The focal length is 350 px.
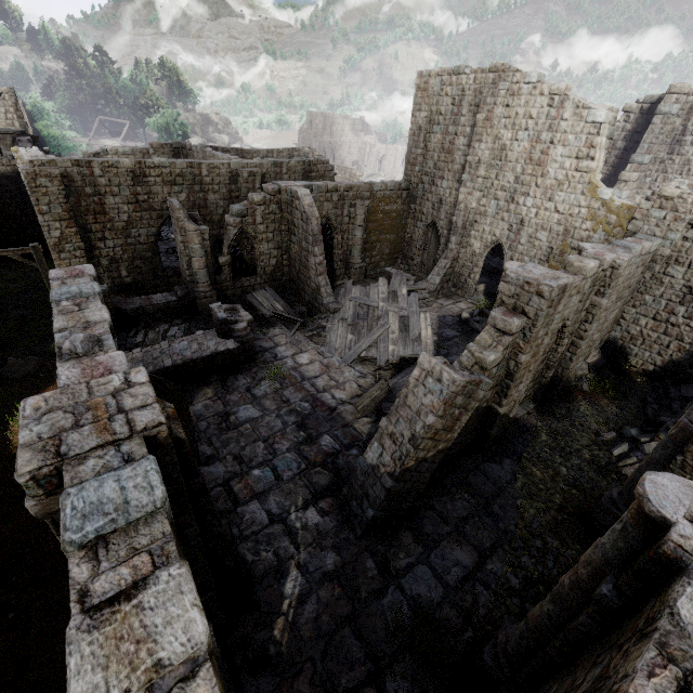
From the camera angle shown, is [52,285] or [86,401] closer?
[86,401]

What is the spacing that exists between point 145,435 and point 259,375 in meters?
10.7

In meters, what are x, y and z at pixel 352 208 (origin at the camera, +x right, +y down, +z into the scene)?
(0.36, -8.42, 21.14)

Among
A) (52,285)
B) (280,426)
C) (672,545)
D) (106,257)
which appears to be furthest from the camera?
(106,257)

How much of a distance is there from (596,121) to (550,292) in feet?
39.3

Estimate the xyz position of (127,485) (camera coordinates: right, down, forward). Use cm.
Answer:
(-199, 126, 314)

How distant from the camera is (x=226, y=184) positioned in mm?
20188

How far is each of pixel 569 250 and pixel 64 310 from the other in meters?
19.9

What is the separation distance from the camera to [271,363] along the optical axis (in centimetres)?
1509

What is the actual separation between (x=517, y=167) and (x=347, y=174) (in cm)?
2758

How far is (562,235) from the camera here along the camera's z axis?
1725cm

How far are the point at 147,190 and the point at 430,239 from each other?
1738cm

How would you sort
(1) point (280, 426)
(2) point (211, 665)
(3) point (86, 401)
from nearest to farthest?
(2) point (211, 665)
(3) point (86, 401)
(1) point (280, 426)

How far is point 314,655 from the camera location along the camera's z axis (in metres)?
6.93

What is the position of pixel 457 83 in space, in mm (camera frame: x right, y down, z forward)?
(6211, -14694, 19391)

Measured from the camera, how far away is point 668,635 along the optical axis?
8.43 feet

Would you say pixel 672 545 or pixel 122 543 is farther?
pixel 672 545

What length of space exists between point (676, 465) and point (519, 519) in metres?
3.98

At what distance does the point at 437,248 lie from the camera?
78.5 ft

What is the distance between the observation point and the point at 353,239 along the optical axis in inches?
876

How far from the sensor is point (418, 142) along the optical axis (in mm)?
22141

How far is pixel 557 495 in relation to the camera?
1049 centimetres
